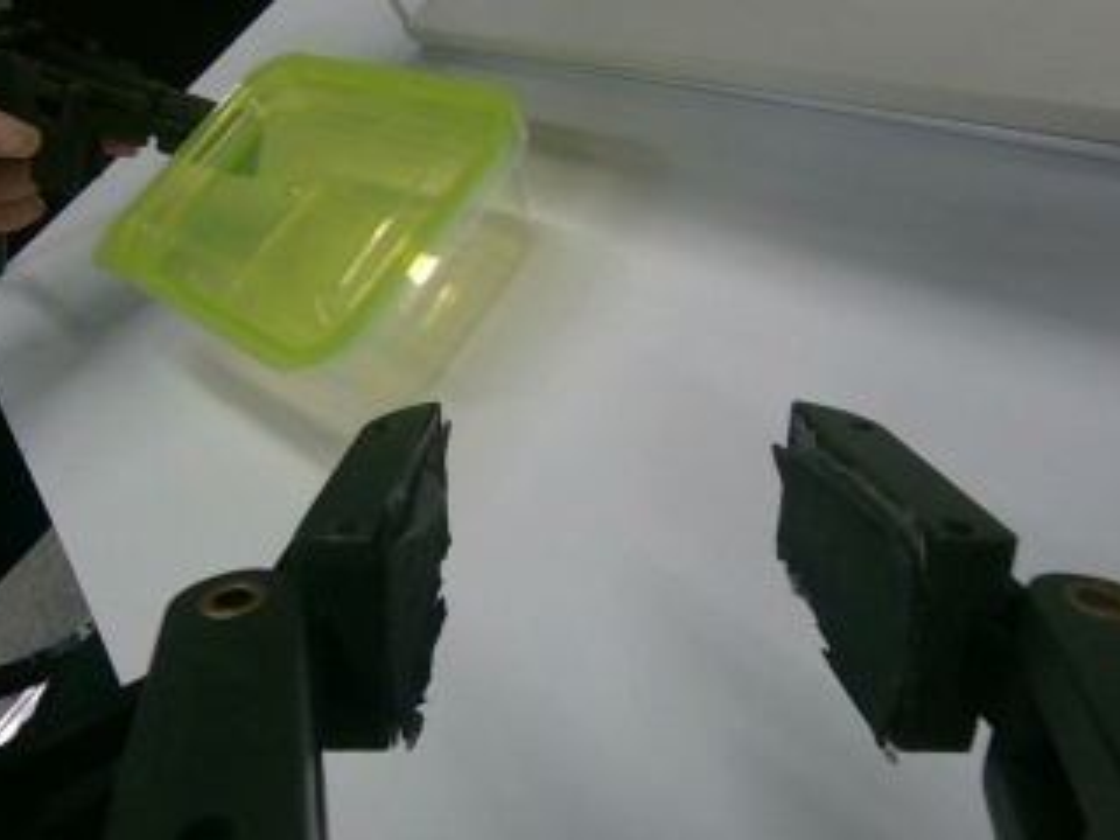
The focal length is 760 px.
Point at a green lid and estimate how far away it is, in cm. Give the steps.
Position in the image: (281, 222)
Edges: (203, 320), (421, 74)
Size in the image = sqrt((421 - 203)**2 + (320 - 74)**2) = 329 px
Physical size ~ 10.5 cm
Distance = focal length * physical size / size in the image = 760 * 10.5 / 329 = 24.3 cm
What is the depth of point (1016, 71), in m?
0.193
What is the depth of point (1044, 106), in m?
0.187
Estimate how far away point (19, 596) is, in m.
1.402
